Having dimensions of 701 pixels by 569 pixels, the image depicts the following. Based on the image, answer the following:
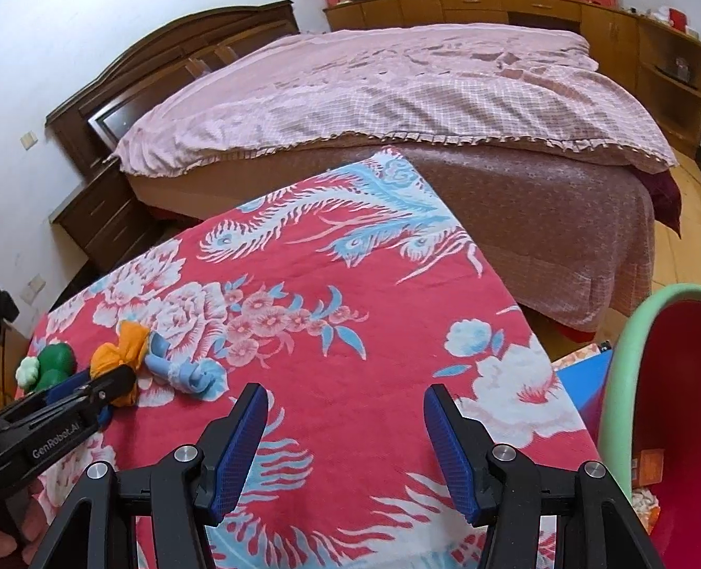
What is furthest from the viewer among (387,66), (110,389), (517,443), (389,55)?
(389,55)

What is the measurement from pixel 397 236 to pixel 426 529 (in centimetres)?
18.0

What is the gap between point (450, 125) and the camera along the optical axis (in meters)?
0.49

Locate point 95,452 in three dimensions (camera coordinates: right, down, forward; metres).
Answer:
(-0.194, 0.123, 0.162)

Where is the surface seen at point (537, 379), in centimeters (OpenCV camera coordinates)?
(9.1, 4.5, 13.3)

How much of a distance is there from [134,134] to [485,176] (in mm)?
1565

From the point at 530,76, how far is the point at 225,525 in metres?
0.76

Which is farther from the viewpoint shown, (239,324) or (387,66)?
(387,66)

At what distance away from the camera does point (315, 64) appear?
3.825ft

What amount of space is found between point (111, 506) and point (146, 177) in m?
1.41

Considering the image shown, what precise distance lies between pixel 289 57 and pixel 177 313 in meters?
1.83

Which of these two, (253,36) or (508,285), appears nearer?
(508,285)

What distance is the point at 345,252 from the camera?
22.6 centimetres

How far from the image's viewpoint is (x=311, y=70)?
3.540 ft

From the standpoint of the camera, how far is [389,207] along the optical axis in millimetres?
248

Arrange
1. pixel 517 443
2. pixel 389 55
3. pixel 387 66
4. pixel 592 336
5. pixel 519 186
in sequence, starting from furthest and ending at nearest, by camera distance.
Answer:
pixel 389 55 → pixel 387 66 → pixel 592 336 → pixel 519 186 → pixel 517 443

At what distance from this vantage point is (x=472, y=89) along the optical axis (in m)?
0.48

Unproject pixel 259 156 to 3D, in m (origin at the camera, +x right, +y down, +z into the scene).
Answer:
(-0.215, -0.308, 0.710)

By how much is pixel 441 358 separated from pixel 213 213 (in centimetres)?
106.8

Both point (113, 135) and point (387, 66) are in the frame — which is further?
point (113, 135)

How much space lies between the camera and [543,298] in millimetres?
547

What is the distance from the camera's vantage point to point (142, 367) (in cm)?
20.5

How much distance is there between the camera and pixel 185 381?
0.550 ft
